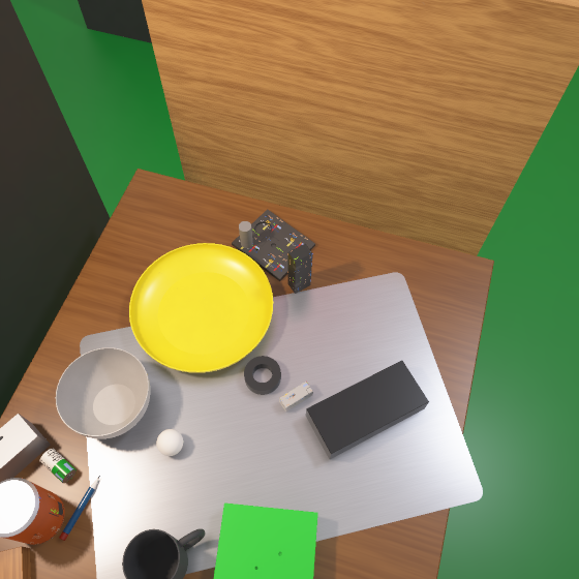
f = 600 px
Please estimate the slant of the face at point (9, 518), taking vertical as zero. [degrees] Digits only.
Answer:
90
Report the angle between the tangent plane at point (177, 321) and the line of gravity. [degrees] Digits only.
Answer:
90
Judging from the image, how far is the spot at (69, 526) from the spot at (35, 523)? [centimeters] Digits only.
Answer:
8
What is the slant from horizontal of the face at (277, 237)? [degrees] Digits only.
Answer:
1
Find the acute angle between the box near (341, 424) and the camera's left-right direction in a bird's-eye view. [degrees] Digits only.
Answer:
27
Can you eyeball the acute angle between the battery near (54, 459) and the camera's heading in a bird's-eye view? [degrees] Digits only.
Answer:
52
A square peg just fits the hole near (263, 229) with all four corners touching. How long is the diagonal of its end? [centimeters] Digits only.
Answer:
3
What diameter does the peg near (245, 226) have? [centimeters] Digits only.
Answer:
2
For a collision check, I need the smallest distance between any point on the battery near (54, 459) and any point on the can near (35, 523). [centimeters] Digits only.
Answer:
2
